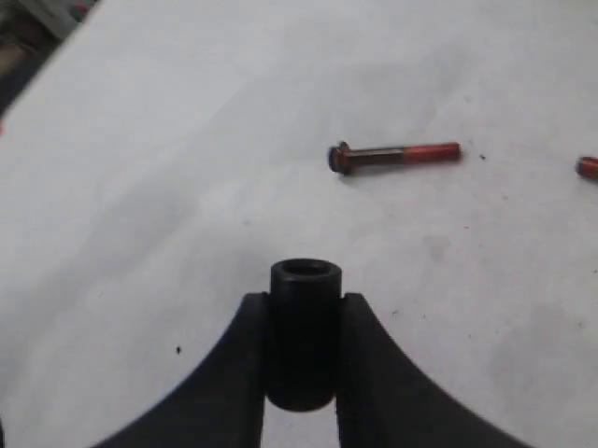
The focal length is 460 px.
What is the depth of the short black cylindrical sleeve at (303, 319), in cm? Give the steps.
Actual size ~ 3.6 cm
Edges: (301, 411), (305, 259)
Size in the image = sqrt((305 - 301)**2 + (411 - 259)**2) = 152 px
Depth = focal length * actual size / size in the image = 460 * 3.6 / 152 = 10.9 cm
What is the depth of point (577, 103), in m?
0.23
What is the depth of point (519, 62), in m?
0.25
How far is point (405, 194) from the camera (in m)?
0.24
